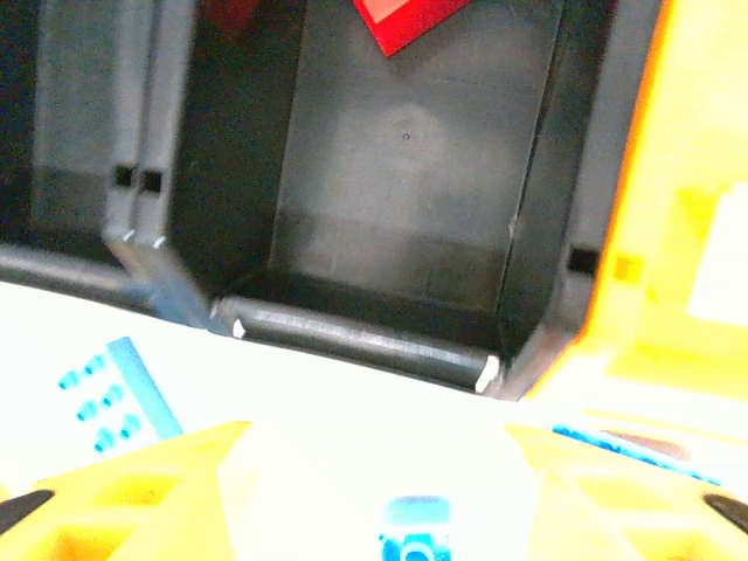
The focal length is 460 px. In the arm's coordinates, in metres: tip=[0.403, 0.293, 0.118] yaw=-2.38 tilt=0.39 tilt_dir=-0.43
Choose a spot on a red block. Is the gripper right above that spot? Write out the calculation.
Red block: pixel (395, 22)
Where the gripper would land: (404, 363)
Error right in the picture ~ -0.005 m
Error up in the picture ~ 0.112 m
Picture right, in the arm's axes = (cos(yaw), sin(yaw)) = (cos(-2.38), sin(-2.38)) = (-0.724, -0.690)
Picture up, in the arm's axes = (-sin(yaw), cos(yaw)) = (0.690, -0.724)
Move = error right * picture right + error up * picture up = -0.005 * (-0.724, -0.690) + 0.112 * (0.690, -0.724) = (0.081, -0.078) m
Goal = tip + move = (0.403, 0.293) + (0.081, -0.078) = (0.484, 0.215) m
Length of the move = sqrt(0.081**2 + (-0.078)**2) = 0.112 m
Lined up (within 0.02 m)? 0.112 >= 0.02, so no
